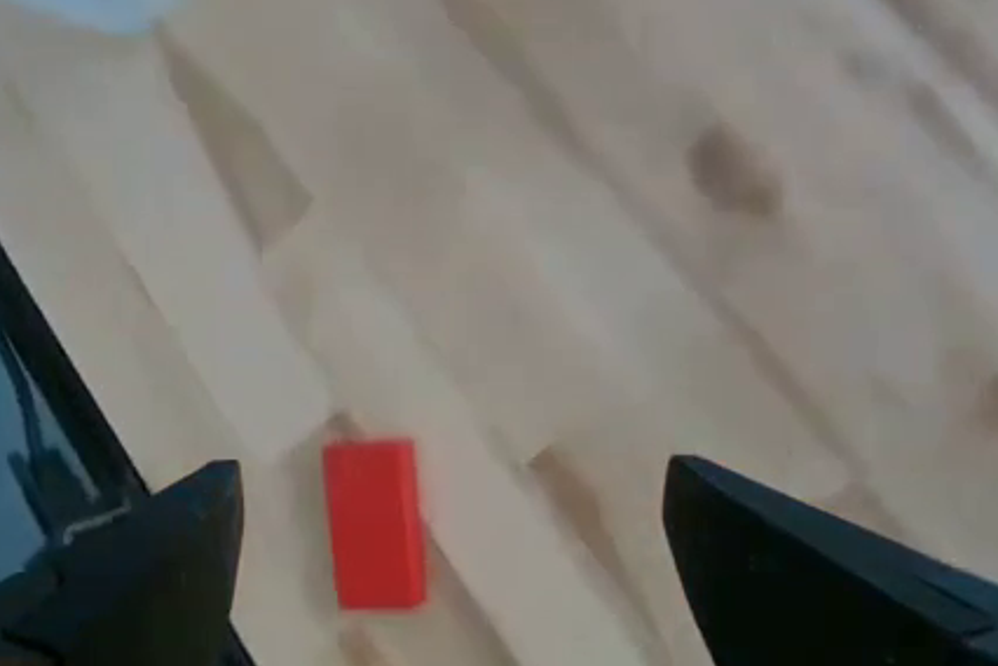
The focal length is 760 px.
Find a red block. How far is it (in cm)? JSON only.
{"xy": [376, 524], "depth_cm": 27.6}
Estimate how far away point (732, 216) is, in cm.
24.7
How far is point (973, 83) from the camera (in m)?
0.224
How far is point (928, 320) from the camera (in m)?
0.228
